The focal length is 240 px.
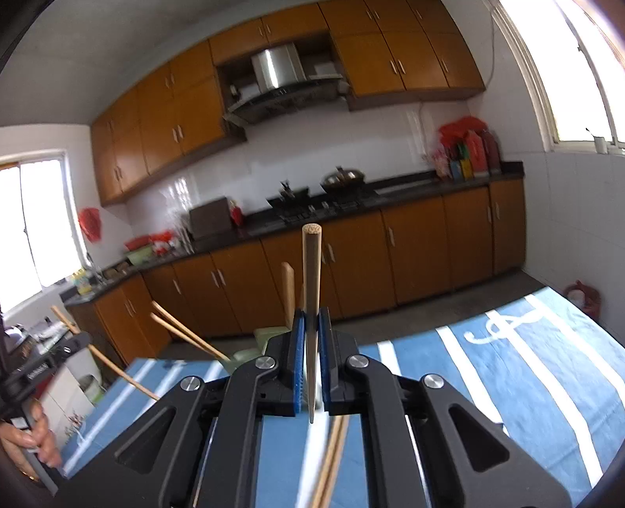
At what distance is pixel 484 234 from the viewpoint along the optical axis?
1.34 meters

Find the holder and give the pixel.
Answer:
(249, 352)

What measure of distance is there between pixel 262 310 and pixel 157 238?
135.3 cm

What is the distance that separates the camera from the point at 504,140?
50.01 inches

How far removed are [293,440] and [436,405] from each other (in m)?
0.35

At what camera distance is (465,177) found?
154.9 centimetres

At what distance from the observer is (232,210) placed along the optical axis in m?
2.01

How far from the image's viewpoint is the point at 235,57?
51.44 inches

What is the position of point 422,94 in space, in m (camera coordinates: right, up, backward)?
(0.828, 1.198, -1.393)

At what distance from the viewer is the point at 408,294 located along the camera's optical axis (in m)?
1.53

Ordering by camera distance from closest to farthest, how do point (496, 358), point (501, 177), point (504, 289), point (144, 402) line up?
point (496, 358)
point (144, 402)
point (501, 177)
point (504, 289)

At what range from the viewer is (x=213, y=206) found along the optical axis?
78.24 inches

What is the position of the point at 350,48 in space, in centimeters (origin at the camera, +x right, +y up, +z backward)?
(26.6, 144.9, -123.6)

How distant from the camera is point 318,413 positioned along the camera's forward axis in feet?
1.11

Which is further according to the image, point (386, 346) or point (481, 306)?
point (481, 306)

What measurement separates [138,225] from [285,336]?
287.0 centimetres

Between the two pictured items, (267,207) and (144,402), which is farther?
(267,207)

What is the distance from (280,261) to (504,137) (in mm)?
1933
